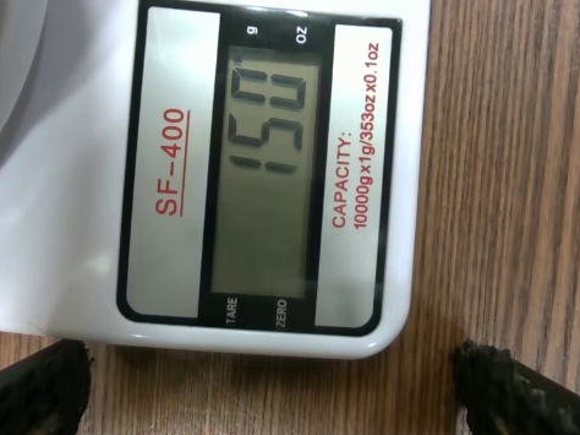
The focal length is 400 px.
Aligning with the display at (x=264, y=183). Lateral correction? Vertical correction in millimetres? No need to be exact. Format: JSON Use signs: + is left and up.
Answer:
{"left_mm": 3, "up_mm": 43}
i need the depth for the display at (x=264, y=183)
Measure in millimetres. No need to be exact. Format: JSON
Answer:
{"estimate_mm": 84}
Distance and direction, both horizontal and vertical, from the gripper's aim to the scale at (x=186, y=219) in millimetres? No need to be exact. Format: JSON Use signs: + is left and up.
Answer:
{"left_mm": 19, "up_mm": 36}
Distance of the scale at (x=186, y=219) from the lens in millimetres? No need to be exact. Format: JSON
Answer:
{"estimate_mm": 84}
